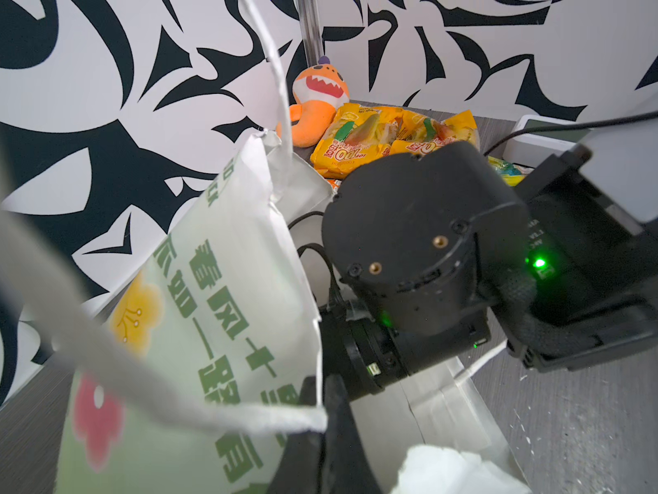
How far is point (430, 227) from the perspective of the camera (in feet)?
0.328

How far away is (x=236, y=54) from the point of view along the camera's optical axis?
1.722 feet

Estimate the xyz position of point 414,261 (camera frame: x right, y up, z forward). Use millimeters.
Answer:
(30, -4, 98)

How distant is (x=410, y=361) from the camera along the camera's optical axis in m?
0.150

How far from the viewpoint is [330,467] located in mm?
64

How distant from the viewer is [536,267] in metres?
0.138

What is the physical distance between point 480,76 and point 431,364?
62.6 centimetres

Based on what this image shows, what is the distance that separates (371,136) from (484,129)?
0.229 m

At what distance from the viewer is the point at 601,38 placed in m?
0.452

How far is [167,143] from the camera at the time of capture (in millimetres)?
459

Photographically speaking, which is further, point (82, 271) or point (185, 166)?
point (185, 166)

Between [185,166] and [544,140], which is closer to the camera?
[544,140]

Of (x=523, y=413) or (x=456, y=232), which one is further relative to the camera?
(x=523, y=413)

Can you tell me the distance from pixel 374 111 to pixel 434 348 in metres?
0.474

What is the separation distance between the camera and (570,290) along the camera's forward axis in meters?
0.127

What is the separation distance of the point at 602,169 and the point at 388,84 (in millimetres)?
653

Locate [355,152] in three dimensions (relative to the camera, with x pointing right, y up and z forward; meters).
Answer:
(0.045, 0.153, 0.473)
